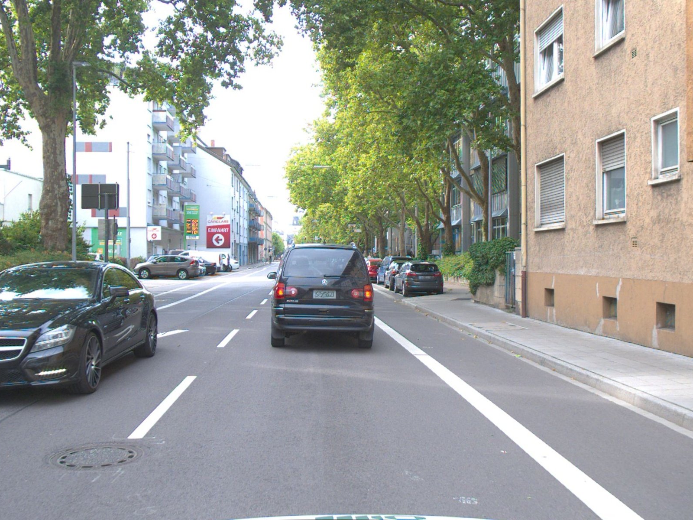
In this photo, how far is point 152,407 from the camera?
6.90 meters

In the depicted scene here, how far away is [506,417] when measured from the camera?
6763 millimetres

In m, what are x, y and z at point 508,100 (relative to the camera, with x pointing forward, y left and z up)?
(24.27, -5.60, 5.24)

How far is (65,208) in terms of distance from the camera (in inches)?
1177

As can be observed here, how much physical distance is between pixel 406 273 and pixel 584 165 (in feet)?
53.0

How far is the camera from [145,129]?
63.5m

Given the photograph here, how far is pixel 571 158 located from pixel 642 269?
11.7ft

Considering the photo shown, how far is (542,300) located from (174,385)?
1032cm

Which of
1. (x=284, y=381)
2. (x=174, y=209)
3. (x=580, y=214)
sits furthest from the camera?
(x=174, y=209)

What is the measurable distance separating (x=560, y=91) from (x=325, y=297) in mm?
7511

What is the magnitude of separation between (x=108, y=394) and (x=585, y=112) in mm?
10351

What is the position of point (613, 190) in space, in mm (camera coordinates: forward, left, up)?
(13095, -4960, 1242)

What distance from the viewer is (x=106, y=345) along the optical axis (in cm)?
813

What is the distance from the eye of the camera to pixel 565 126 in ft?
48.3

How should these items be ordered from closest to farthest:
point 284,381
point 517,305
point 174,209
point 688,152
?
1. point 284,381
2. point 688,152
3. point 517,305
4. point 174,209

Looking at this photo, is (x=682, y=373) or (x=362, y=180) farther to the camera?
(x=362, y=180)

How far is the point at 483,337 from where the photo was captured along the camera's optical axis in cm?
1416

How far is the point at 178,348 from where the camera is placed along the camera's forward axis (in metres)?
11.5

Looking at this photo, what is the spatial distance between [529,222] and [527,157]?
4.93 feet

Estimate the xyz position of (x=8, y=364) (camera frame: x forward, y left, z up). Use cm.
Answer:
(728, 354, -104)

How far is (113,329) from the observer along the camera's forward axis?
838 centimetres

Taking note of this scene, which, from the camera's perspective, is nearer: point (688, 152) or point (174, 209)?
point (688, 152)

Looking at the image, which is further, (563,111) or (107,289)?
(563,111)
